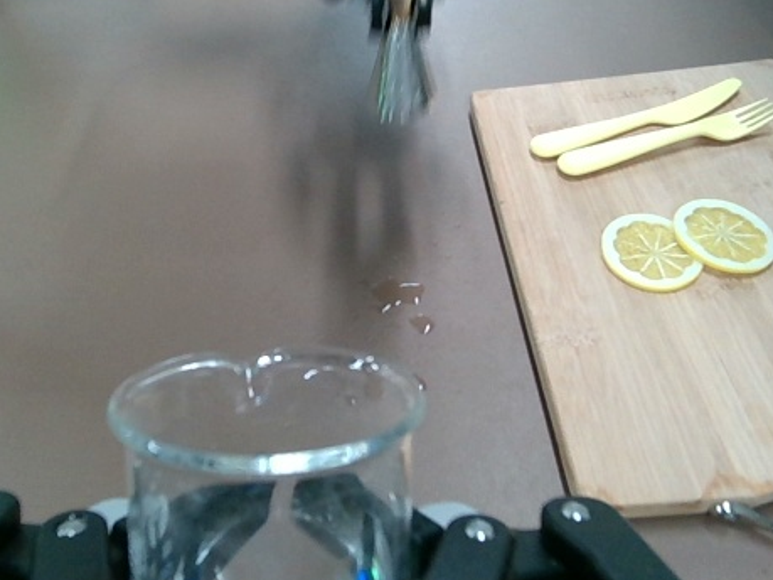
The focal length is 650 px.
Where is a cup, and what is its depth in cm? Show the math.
Pixel: (265, 474)
Endpoints: (130, 490), (410, 490)
Span in the image = 410 - 130 = 280 px
Actual span ≈ 4.9 cm
Distance = focal length * actual span / span in the image = 650 * 4.9 / 280 = 11.4 cm
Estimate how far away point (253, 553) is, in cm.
10.8
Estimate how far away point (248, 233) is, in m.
0.471
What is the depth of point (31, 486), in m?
0.360
